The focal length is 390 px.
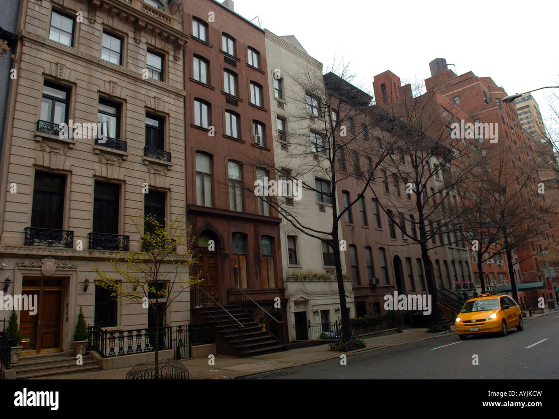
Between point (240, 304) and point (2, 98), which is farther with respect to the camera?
point (240, 304)

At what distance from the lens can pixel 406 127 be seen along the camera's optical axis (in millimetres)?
24377

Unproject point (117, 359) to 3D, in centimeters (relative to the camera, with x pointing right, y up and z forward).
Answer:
(-570, -528, 1351)

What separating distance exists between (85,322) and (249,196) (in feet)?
35.8

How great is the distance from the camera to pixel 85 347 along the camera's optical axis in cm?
1385

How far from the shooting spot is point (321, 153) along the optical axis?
30389 mm

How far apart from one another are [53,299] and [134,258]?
5797mm

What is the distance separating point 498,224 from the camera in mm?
30213

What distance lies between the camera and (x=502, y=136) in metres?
56.0

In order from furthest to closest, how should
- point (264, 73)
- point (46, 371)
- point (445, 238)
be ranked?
1. point (445, 238)
2. point (264, 73)
3. point (46, 371)

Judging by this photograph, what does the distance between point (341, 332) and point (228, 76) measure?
1661 centimetres

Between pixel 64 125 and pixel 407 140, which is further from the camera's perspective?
pixel 407 140

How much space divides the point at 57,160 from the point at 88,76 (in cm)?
433

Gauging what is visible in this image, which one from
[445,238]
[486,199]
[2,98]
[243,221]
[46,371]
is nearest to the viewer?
[46,371]

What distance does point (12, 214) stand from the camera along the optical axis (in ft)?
44.9

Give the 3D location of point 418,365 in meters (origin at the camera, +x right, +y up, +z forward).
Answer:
(3.89, -4.36, 10.78)

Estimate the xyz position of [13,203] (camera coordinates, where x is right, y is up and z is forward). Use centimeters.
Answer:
(-955, 21, 1380)

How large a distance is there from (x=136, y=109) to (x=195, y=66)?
562 centimetres

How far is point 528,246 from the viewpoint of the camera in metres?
67.2

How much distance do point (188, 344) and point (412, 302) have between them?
22.4 metres

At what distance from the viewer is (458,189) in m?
36.3

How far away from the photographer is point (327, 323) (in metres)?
24.6

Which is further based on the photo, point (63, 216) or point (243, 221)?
point (243, 221)
